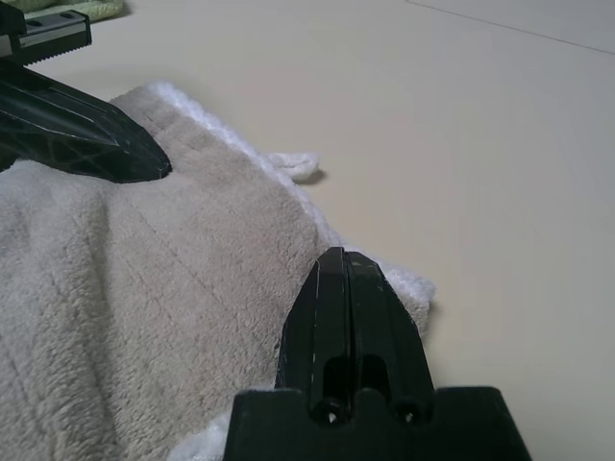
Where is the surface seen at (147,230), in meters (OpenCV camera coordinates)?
(-0.054, -0.001, 0.131)

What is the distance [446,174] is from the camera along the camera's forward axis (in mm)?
176

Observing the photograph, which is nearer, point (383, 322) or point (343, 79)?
point (383, 322)

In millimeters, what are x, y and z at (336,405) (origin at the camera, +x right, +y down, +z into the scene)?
(6, 30, 64)

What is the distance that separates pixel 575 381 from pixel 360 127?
0.15 m

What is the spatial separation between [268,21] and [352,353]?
314 millimetres

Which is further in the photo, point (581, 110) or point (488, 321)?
point (581, 110)

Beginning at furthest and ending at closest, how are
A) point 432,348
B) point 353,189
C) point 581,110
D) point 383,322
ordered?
point 581,110 > point 353,189 > point 432,348 > point 383,322

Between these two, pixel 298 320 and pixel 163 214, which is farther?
pixel 163 214

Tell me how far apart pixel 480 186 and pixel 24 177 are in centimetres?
19.2

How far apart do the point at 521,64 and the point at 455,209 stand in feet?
0.55

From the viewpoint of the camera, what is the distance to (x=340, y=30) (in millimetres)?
299

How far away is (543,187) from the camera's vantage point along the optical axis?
0.560ft

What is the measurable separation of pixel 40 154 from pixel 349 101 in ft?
0.52

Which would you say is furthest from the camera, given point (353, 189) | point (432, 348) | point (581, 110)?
point (581, 110)

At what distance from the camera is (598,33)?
11.62 inches

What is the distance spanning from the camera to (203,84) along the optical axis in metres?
0.24

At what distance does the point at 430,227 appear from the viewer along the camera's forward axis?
6.04 inches

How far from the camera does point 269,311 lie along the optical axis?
0.11m

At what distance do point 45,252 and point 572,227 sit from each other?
0.19m

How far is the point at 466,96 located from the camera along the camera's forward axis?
0.23 m

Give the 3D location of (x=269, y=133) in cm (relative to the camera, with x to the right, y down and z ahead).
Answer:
(-1.8, -5.2, 19.9)

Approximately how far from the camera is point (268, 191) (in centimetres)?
14.7
